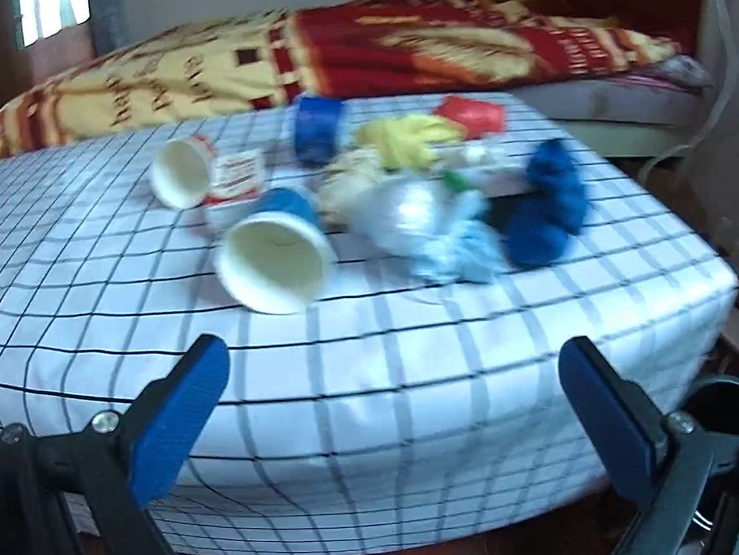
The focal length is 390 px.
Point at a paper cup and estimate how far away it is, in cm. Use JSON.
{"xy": [275, 262], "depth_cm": 24.4}
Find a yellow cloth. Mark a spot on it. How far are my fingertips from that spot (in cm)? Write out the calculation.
Where the fingertips would meet: pixel (389, 328), depth ≈ 13.1 cm
Yellow cloth: pixel (403, 140), depth ≈ 38.5 cm
Ahead = object depth − fingertip depth = 38.5 − 13.1 = 25.4 cm
Right of the fingertips ≈ 1.4 cm
Down from the fingertips ≈ -12.0 cm
Distance = √(ahead² + right² + down²) = √(25.4² + 1.4² + (-12.0)²) = 28.1 cm
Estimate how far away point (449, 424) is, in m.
0.20
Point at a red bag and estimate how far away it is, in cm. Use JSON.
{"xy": [481, 117], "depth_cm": 45.7}
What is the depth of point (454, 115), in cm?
44.7
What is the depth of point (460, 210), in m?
0.28
